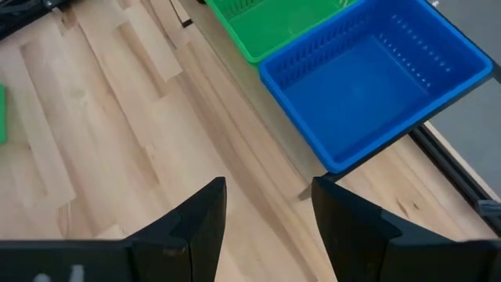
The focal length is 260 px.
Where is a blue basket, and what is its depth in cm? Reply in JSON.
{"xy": [385, 63], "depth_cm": 26.9}
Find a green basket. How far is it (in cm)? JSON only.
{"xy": [263, 23], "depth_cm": 31.2}
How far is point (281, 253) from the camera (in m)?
0.384
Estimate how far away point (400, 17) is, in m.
0.243
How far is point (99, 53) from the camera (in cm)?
51.6
